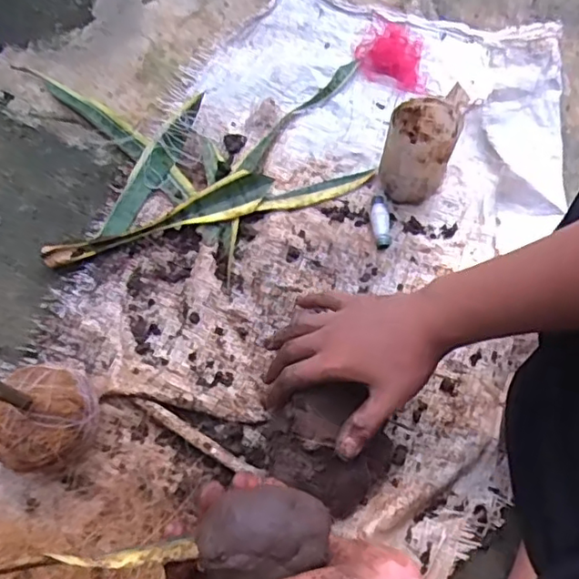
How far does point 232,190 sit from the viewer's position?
25.37 inches

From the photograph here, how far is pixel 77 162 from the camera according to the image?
69.1cm

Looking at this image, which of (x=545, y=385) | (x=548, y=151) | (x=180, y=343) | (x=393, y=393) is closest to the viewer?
(x=393, y=393)

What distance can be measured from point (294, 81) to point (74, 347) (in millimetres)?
393

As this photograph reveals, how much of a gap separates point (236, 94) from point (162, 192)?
0.153 metres

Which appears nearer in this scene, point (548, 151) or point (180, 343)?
point (180, 343)

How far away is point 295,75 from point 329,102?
0.053 meters

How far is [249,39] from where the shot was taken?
0.745 m

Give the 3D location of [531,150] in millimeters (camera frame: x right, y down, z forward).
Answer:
(265, -152, 667)

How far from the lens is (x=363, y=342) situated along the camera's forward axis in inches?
18.50

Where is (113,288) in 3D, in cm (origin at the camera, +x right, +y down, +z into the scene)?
(-17.9, -0.1, 61.9)

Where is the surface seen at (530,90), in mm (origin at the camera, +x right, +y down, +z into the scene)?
(272, -225, 689)

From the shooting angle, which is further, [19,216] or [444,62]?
[444,62]

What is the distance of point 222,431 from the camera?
559 mm

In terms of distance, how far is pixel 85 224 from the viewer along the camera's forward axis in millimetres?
655

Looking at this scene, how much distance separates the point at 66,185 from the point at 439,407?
461 mm

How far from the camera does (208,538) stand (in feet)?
1.012

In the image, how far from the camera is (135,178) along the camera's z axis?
2.172 feet

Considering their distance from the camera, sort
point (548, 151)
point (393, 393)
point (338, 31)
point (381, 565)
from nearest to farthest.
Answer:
point (381, 565) → point (393, 393) → point (548, 151) → point (338, 31)

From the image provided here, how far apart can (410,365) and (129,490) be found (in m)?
0.272

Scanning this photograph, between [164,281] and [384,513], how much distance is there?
0.309 meters

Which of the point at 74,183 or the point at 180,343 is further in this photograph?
the point at 74,183

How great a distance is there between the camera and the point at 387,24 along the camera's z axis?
0.749 metres
